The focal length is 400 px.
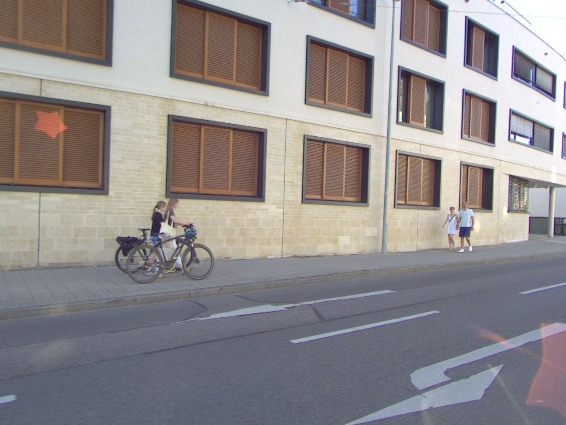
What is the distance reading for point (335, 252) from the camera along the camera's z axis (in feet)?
44.3

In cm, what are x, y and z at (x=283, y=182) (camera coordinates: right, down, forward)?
(-1, -89, 1216)

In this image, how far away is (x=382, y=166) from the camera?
14.8 metres

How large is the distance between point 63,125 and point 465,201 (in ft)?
55.0

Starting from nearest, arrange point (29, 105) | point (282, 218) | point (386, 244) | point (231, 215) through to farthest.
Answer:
point (29, 105) < point (231, 215) < point (282, 218) < point (386, 244)

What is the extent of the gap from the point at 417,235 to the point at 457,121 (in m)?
5.36

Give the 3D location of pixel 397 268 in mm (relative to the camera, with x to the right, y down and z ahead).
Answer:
(3099, 1476, 11197)

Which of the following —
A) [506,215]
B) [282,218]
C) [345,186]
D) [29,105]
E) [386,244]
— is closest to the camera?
[29,105]

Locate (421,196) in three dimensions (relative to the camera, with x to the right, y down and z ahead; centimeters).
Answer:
(566, -62, 1689)

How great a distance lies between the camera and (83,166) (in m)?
9.21

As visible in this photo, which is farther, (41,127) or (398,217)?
(398,217)

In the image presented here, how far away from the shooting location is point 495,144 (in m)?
20.3

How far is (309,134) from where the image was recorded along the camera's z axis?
1270cm

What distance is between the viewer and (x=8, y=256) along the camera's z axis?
26.9 ft

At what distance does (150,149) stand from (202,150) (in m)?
1.53

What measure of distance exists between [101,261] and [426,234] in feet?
41.4

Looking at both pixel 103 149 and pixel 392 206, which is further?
pixel 392 206

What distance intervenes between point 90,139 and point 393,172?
10591 mm

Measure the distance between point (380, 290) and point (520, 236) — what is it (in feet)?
64.8

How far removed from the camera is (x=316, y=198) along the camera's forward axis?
12973mm

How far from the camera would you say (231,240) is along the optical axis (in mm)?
11204

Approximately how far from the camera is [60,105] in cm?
883

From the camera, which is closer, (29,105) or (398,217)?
(29,105)
